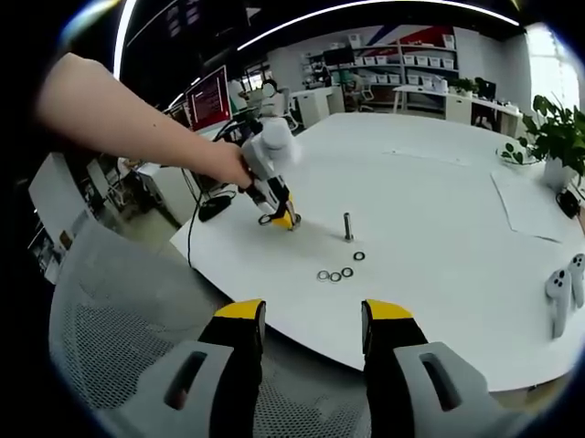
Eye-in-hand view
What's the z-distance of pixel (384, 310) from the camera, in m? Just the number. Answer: 0.087
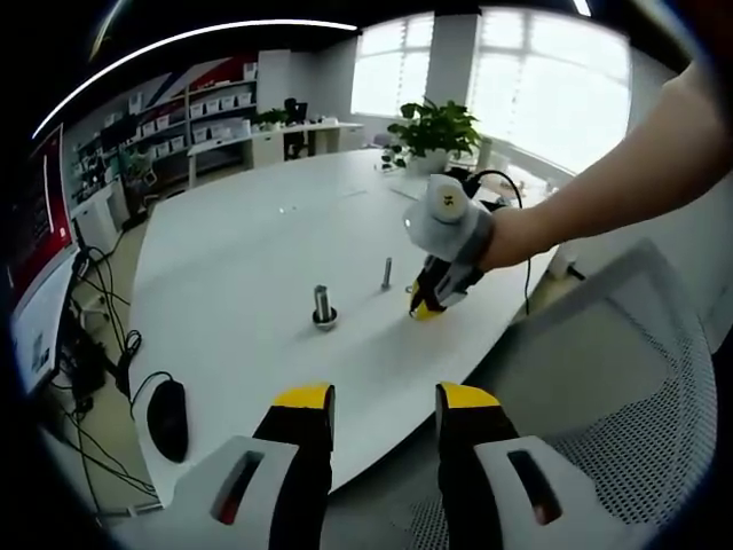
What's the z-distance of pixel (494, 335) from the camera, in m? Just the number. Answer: 0.349
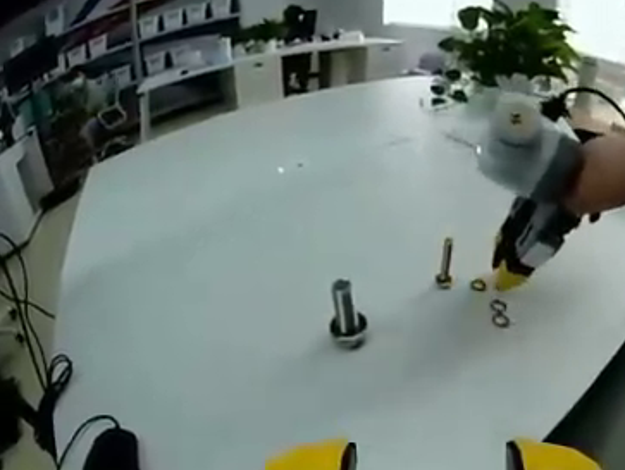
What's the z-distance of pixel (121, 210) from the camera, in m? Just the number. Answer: 0.674
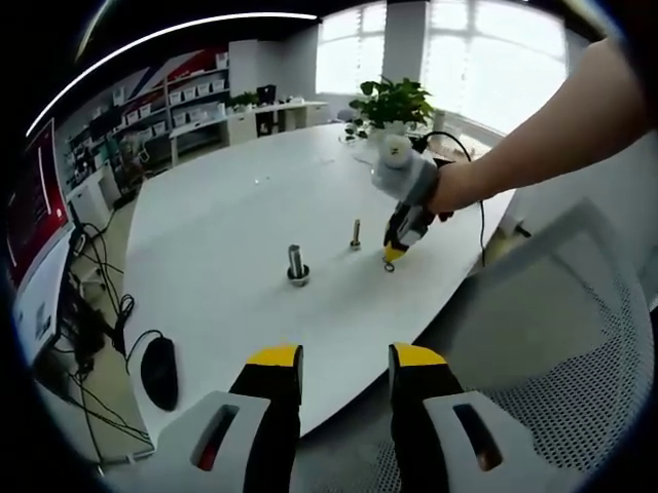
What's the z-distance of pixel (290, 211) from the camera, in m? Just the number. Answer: 0.491
